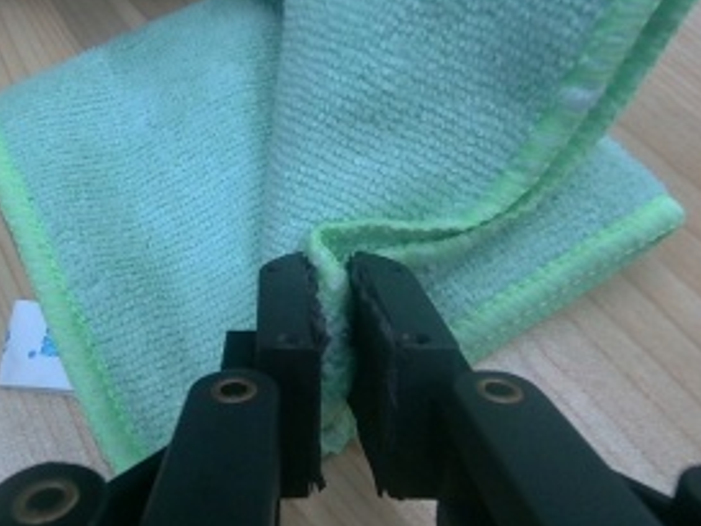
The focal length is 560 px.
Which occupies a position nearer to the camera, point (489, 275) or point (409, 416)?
point (409, 416)

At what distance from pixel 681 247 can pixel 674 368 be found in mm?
29

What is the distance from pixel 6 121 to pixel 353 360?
11.1 centimetres

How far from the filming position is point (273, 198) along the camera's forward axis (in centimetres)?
10.4

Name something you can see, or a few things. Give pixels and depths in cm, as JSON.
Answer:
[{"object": "cloth", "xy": [163, 193], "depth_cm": 11.7}, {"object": "label", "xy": [32, 347], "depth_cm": 12.5}]

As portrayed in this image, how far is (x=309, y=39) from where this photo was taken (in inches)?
3.88

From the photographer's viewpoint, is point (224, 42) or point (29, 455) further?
point (224, 42)

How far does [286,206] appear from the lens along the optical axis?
10.1 cm

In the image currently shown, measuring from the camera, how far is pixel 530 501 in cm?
5.3

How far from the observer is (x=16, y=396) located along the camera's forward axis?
4.71 inches

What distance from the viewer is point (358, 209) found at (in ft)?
0.33

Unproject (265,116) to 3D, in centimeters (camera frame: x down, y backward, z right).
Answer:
(-3.3, -12.4, -1.9)

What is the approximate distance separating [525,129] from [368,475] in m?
0.07

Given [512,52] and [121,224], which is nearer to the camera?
[512,52]

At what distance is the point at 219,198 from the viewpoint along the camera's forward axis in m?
0.11

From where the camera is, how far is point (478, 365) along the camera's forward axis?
0.10 m

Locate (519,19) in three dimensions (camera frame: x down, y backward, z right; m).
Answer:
(-0.037, -0.088, 0.025)
